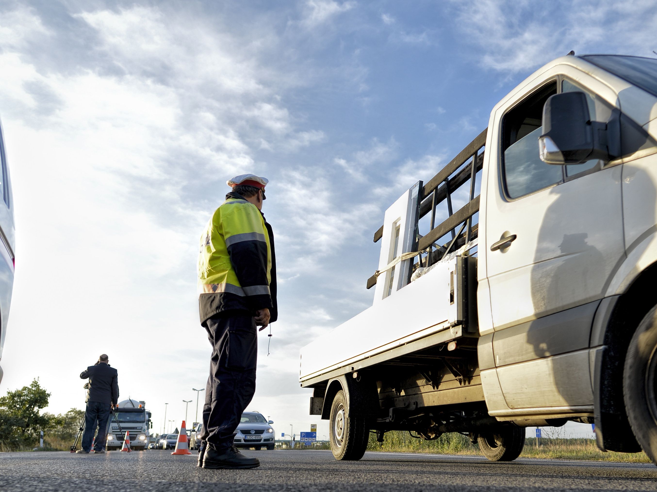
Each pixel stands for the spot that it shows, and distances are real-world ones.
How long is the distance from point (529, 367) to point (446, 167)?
347 centimetres

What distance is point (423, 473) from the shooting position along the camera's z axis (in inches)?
153

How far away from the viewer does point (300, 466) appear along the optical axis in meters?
4.92

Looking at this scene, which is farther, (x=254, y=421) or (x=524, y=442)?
(x=254, y=421)

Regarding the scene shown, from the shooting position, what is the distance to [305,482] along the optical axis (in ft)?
9.77

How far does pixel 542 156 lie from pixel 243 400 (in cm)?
249

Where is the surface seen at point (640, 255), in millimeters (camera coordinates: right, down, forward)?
(1376, 41, 2580)

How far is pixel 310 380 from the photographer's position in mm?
7133

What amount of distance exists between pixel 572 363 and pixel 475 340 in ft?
3.10

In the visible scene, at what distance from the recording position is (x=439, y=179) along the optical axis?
6.51m

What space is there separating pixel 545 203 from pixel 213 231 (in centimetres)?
231

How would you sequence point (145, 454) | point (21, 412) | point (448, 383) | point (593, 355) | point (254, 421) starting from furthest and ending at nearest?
point (21, 412), point (254, 421), point (145, 454), point (448, 383), point (593, 355)

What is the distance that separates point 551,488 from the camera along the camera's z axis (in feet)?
8.71

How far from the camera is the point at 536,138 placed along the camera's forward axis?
363cm

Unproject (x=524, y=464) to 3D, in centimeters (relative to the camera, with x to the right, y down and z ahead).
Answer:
(207, 231, 617)

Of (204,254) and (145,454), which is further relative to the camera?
(145,454)

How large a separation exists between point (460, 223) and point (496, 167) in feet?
5.14

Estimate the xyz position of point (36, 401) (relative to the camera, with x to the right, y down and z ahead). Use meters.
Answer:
(-17.93, 9.54, 35.91)

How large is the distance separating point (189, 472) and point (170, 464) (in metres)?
1.44

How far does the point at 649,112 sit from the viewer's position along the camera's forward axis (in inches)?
107

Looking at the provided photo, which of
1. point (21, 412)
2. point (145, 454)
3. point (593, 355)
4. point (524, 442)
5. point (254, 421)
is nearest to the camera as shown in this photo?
point (593, 355)

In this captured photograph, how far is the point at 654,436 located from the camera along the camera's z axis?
2.42 m

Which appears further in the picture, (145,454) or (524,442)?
(145,454)
